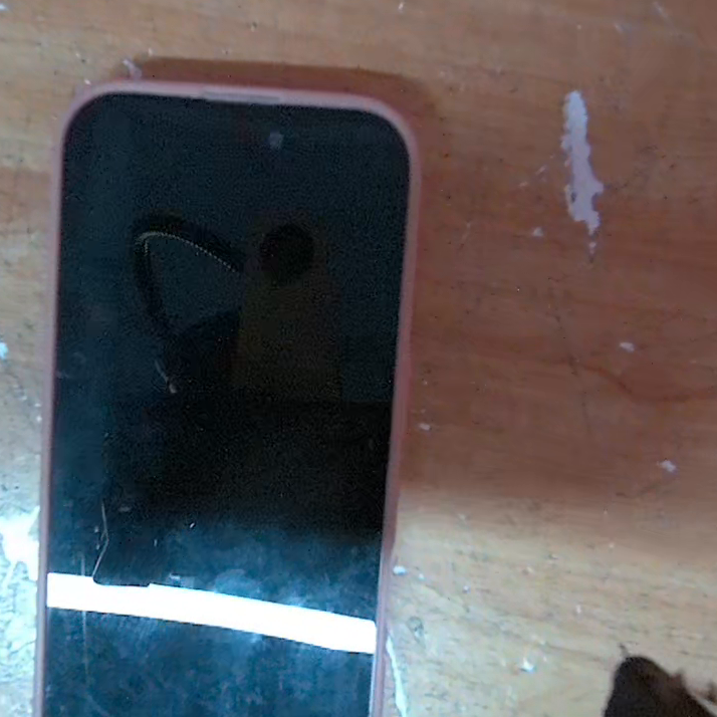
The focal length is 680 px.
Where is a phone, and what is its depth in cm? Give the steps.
Pixel: (233, 200)
Edges: (47, 451), (393, 471)
Span in the image = √((393 − 47)² + (471 − 451)²) = 347 px
Physical span ≈ 7.3 cm
Distance from the camera = focal length × physical span ÷ span in the image = 680 × 7.3 ÷ 347 = 14.3 cm
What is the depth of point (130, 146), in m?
0.137
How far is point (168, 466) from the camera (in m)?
0.143
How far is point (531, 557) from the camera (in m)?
0.153
